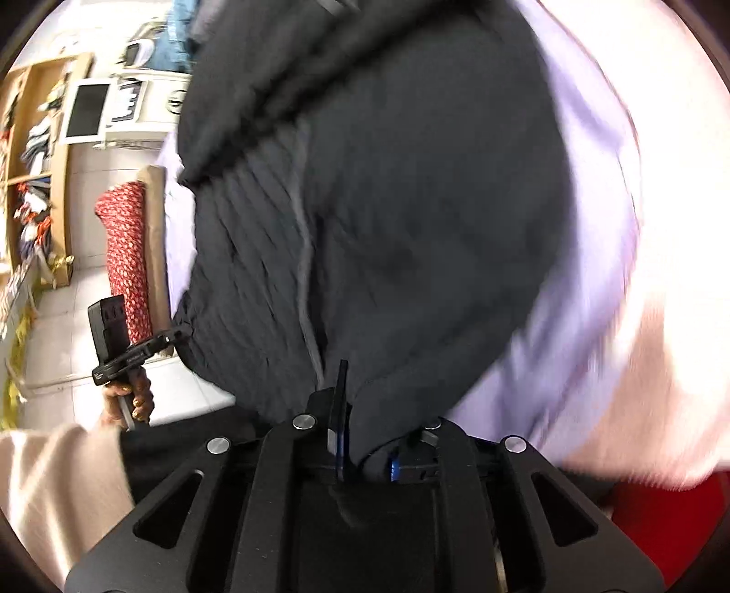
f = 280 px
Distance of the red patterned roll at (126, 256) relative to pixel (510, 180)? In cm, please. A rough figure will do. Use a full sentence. As the crow flies, pixel (510, 180) to the red patterned roll at (126, 256) is 89 cm.
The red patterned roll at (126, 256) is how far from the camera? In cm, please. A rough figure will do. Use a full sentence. Measured from the camera, the red patterned roll at (126, 256) is 59 cm away.
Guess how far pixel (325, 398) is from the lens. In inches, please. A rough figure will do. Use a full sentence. The camera sees pixel (325, 398) at a depth of 4 in.
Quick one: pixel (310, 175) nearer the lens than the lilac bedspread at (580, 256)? No.
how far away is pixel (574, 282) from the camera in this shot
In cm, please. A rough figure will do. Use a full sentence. The z-distance from the camera to pixel (574, 282) is 11 cm.
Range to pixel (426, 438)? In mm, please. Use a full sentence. The distance from the camera to pixel (426, 438) is 77 mm.
